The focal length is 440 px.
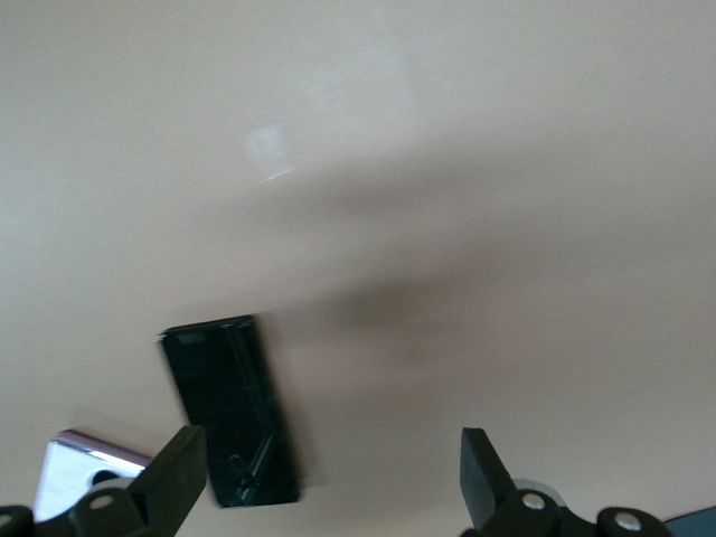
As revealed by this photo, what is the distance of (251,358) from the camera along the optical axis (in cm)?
30.8

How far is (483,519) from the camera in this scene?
0.389ft

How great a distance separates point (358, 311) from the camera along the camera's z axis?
304 mm

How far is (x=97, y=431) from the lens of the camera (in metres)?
0.347

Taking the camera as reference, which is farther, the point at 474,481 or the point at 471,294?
the point at 471,294

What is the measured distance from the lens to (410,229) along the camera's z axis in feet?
0.929

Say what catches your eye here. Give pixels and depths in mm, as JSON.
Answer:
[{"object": "slab phone", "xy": [229, 408], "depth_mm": 322}]

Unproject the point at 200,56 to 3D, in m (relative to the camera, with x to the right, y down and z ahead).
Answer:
(-0.095, -0.128, 0.254)

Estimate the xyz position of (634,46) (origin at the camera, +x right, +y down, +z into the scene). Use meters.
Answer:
(0.155, -0.129, 0.244)

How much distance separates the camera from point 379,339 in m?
0.310

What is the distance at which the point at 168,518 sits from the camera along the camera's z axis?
0.122m

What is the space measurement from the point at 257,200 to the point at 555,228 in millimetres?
193

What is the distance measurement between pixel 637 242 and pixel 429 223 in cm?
13.6

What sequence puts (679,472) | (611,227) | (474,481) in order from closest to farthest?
(474,481), (611,227), (679,472)

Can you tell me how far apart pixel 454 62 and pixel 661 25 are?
115 millimetres

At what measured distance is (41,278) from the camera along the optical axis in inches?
12.01

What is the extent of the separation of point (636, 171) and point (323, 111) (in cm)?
19.6

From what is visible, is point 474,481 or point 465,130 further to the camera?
point 465,130
